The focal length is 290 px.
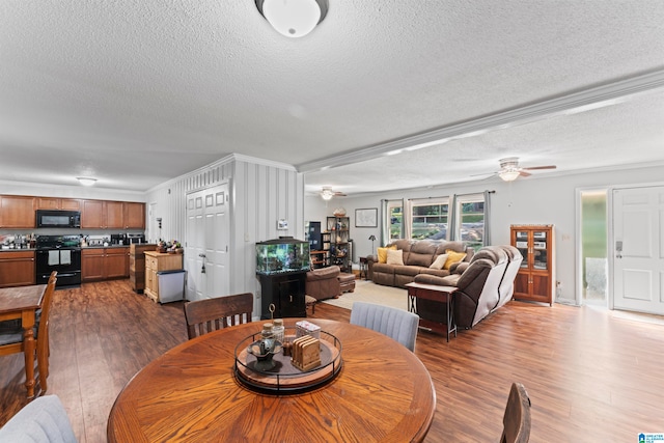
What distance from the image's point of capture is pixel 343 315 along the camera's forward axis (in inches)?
181

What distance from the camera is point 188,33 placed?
1597mm

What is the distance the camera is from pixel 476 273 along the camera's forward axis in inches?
144

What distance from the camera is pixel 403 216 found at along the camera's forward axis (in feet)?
26.9

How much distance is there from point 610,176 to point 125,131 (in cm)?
728

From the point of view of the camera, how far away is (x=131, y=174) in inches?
223

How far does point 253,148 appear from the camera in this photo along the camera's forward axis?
12.8 feet

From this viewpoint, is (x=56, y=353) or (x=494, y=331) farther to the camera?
(x=494, y=331)

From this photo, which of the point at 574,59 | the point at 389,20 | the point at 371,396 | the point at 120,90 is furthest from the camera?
the point at 120,90

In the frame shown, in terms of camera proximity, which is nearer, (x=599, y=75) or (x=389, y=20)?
(x=389, y=20)

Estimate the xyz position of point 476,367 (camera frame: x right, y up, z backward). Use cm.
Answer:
(146, -147, -291)

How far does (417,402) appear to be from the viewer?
3.50ft

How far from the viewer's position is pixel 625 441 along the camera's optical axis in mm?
1932

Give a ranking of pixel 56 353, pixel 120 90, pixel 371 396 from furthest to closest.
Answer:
1. pixel 56 353
2. pixel 120 90
3. pixel 371 396

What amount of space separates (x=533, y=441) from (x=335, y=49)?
2804 millimetres

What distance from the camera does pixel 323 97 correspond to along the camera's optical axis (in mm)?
2369

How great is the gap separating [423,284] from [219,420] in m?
3.52

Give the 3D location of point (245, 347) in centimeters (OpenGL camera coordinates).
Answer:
(-46, -66, -153)

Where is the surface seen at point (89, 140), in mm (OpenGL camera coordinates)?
(-2944, 983, -3512)

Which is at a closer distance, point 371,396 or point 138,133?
point 371,396

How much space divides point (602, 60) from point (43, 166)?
7319 mm

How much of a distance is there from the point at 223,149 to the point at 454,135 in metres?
2.92

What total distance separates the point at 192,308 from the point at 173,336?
226 cm
